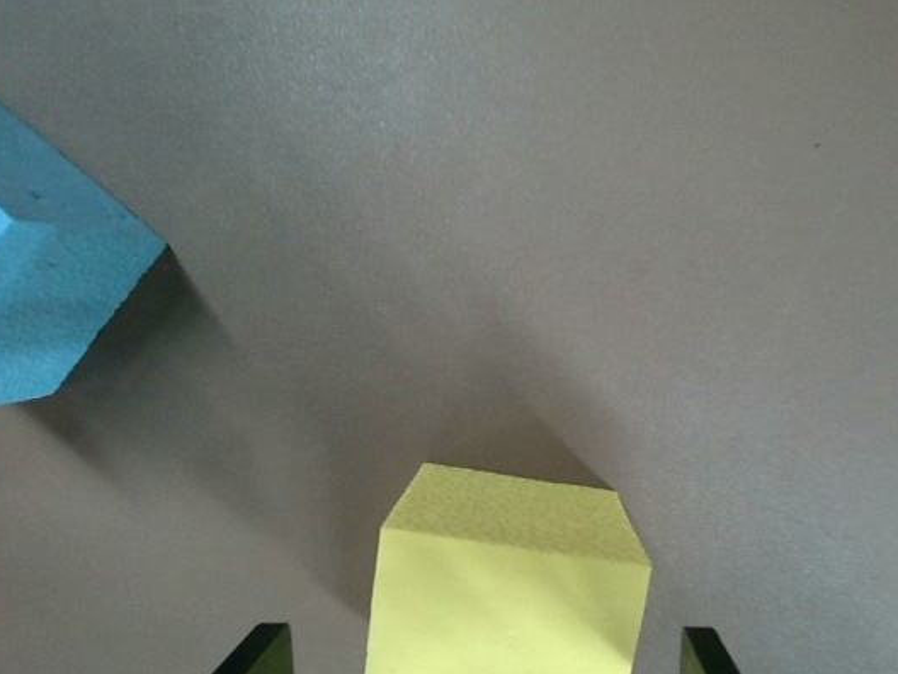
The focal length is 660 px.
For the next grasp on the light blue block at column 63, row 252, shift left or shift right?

left

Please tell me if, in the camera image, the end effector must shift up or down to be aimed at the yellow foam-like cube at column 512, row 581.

up

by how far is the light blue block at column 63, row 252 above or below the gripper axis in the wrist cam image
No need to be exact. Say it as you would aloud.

ten centimetres up

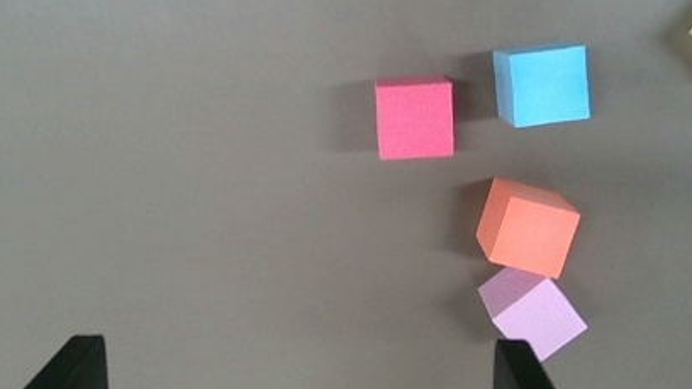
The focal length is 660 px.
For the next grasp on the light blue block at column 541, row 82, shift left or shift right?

right

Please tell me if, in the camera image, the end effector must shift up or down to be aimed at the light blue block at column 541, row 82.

up

